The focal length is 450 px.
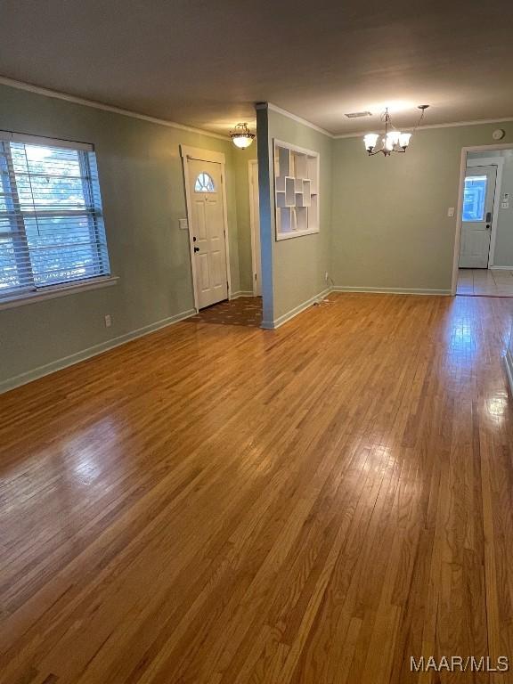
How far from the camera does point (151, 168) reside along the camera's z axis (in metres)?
5.43

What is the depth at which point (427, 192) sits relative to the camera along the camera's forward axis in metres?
6.97

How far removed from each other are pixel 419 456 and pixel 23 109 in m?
4.13

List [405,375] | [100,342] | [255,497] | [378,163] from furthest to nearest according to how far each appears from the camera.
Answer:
[378,163] → [100,342] → [405,375] → [255,497]

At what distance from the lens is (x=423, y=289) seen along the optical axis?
290 inches

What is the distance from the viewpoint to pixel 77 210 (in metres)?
4.49

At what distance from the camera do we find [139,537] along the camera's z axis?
2072mm

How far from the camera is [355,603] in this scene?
1688 mm

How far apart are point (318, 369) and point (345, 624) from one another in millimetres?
2688

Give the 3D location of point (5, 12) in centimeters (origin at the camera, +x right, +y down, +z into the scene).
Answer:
(-132, -174, 239)

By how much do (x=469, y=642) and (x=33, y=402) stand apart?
3.34m

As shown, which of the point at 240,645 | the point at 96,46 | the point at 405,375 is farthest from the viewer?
the point at 405,375

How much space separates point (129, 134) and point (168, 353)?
2475mm

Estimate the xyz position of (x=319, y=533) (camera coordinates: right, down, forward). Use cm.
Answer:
(29, 87, 207)

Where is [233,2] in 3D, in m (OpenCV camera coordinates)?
(-0.12, -1.77, 2.37)

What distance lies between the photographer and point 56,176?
4.26 m

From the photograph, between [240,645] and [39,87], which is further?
[39,87]

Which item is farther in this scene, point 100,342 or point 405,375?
point 100,342

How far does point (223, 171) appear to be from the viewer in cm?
700

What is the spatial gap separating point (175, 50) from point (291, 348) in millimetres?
2840

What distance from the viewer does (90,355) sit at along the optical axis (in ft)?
15.6

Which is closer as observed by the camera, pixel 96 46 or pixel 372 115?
pixel 96 46

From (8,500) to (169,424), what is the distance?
1.10 meters
